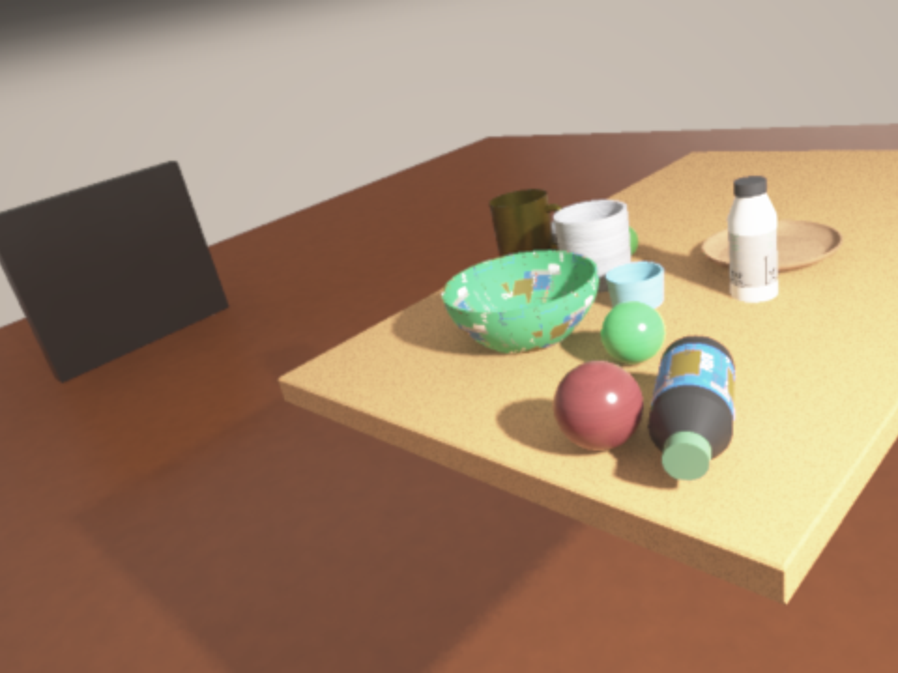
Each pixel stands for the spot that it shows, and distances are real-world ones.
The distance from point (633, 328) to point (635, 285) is 12.7 centimeters.
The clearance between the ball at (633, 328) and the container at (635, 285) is 7.4 centimeters.
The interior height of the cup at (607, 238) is 8.0 centimeters.
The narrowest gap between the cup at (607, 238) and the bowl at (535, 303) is 2.9 centimeters.
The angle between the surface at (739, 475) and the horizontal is 0 deg.
